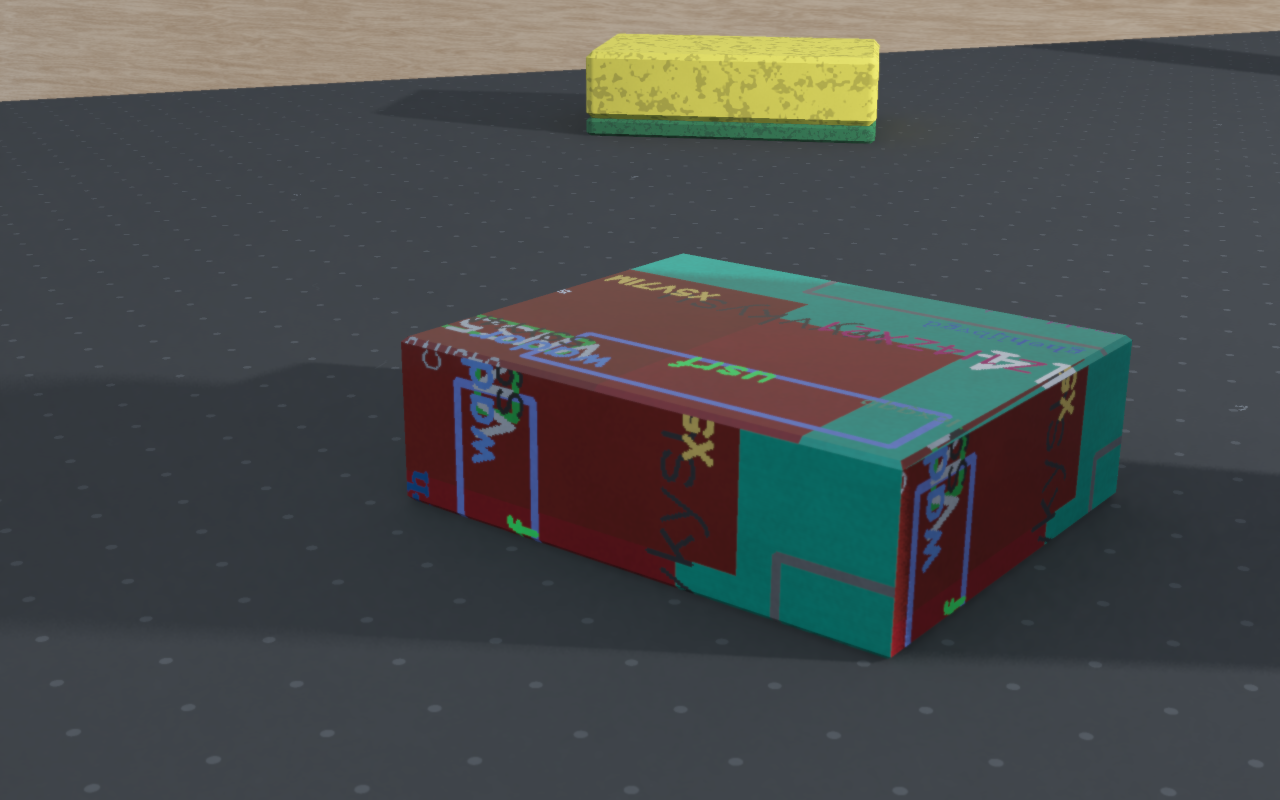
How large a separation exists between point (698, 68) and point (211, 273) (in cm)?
23.1

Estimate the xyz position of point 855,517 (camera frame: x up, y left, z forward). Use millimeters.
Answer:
(-14, -26, 196)

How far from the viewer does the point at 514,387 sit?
22.7 cm

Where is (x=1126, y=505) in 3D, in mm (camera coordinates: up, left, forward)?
(-16, -75, 247)

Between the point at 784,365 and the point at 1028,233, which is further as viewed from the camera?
the point at 1028,233

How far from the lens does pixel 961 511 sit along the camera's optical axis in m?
0.206

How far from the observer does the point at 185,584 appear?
21.8 cm

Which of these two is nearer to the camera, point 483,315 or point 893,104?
point 483,315

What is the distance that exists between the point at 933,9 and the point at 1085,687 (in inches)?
134.74

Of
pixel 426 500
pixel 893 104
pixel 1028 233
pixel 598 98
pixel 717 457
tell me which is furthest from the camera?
pixel 893 104

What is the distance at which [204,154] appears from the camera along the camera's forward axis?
531 mm

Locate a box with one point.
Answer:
(771,438)

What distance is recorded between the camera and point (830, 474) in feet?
0.645

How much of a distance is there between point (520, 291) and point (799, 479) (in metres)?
0.177

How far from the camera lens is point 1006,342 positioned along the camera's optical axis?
0.238m

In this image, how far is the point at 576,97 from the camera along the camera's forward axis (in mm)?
662

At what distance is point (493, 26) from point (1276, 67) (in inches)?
128.56

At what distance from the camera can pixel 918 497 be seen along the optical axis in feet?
0.639
